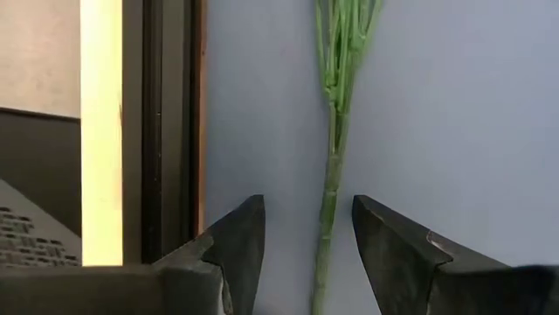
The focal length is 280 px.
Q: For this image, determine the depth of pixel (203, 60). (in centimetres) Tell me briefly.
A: Around 10.0 centimetres.
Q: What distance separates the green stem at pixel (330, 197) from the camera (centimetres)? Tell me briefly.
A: Looks like 10.6 centimetres.
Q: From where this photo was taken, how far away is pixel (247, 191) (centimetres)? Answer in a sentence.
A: It's roughly 10.6 centimetres from the lens.
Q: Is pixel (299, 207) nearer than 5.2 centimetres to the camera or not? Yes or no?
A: no
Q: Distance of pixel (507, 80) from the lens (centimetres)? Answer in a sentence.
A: The camera is 10.5 centimetres from pixel (507, 80).
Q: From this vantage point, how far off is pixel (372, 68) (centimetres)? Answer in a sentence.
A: That's 10.3 centimetres.
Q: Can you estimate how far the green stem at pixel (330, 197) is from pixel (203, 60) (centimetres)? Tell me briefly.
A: Close to 6.8 centimetres.
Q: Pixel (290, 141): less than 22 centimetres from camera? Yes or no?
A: yes
